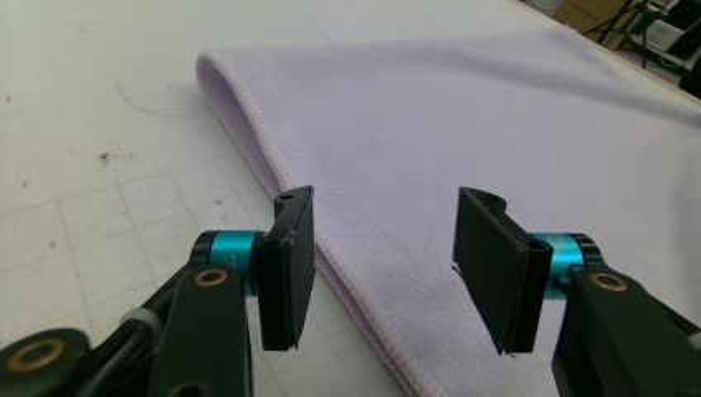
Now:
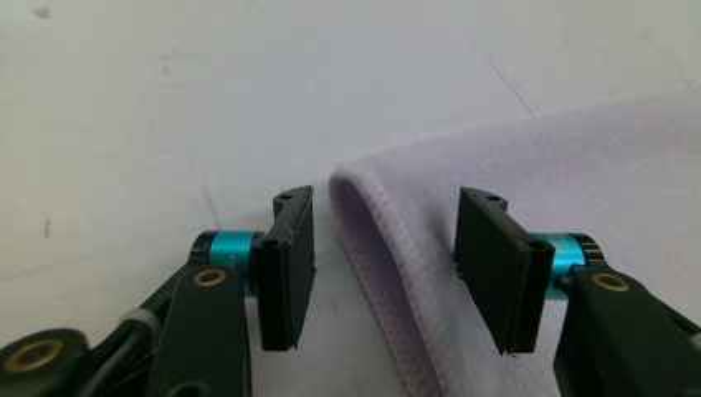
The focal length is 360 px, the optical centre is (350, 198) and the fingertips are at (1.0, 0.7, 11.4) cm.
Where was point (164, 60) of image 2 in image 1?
[81, 25]
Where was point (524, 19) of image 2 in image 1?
[346, 10]
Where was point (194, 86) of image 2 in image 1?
[105, 39]
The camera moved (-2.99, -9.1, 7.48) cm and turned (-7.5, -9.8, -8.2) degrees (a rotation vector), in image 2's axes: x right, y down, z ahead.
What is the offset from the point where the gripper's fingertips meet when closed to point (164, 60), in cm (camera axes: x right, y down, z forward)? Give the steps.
Match in image 1: (81, 25)
Lens distortion: small
Without the rotation = (81, 25) rotated by (7.5, 9.8, 8.2) degrees = (179, -48)
Shift in y = -48 - 60 = -108 px
Pixels from centre = -48 - 198 = -246 px
Depth = (focal length * move down - pixels from centre * move ahead) / shift = (360 * (-9.1) - (-246) * 7.48) / (-108) = (-3276 - (-1840.08)) / (-108) = -1435.92 / (-108) = 13.3 cm
Right of the camera ≈ -7.0 cm
Down from the camera ≈ -5.2 cm
From the fingertips = (right, down, depth) - fingertips = (-7.0, -5.2, 13.3) - (1.0, 0.7, 11.4) = (-8.0, -5.9, 1.9) cm
Is that point where the fingertips would close? no
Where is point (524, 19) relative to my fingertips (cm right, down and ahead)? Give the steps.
Match in image 1: (346, 10)
Lens distortion: small
Without the rotation = (346, 10) rotated by (7.5, 9.8, 8.2) degrees = (444, -53)
Shift in x = 444 - 524 = -80 px
Pixels from centre = 444 - 350 = 94 px
Depth = (focal length * move right - pixels from centre * move ahead) / shift = (360 * (-2.99) - 94 * 7.48) / (-80) = (-1076.4 - 703.12) / (-80) = -1779.52 / (-80) = 22.2 cm
Right of the camera ≈ 10.8 cm
Down from the camera ≈ -11.2 cm
From the fingertips = (right, down, depth) - fingertips = (10.8, -11.2, 22.2) - (1.0, 0.7, 11.4) = (9.8, -11.9, 10.8) cm
Is that point where the fingertips would close? no
